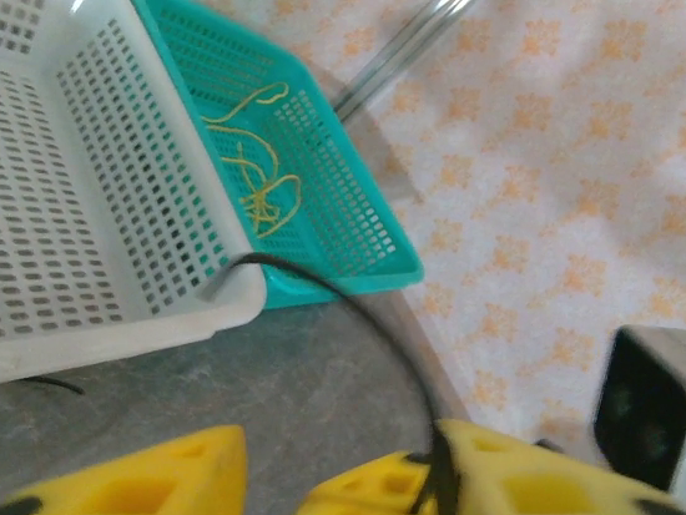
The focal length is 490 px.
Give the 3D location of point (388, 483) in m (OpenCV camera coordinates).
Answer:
(0.014, 0.070, 0.151)

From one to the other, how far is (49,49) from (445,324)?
573 mm

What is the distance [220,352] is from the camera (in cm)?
41.5

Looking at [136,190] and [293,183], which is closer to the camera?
[136,190]

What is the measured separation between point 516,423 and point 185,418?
0.47 m

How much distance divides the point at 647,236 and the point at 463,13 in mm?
389

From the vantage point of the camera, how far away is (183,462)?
0.242 ft

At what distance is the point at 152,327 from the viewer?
25.2cm

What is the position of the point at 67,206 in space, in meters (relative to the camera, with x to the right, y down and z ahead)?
(-0.214, -0.040, 0.376)

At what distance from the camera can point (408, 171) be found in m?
0.75

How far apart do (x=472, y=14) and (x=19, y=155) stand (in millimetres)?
598

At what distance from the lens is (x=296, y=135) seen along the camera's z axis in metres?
0.64

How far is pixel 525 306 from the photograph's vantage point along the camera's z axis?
0.65 metres

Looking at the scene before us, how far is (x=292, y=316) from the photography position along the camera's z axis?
1.680 feet

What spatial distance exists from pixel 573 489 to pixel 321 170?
1.870 feet

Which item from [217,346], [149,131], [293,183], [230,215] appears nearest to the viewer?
[230,215]

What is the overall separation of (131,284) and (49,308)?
0.06 meters

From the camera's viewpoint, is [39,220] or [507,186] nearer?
[39,220]

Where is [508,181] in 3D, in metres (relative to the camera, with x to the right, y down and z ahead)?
(0.222, -0.102, 0.665)

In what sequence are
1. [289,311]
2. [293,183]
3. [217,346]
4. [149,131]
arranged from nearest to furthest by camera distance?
[149,131] → [217,346] → [289,311] → [293,183]

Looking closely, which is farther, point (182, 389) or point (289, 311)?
point (289, 311)

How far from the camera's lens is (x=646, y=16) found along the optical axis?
1.893 feet

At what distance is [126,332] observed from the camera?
24.0cm
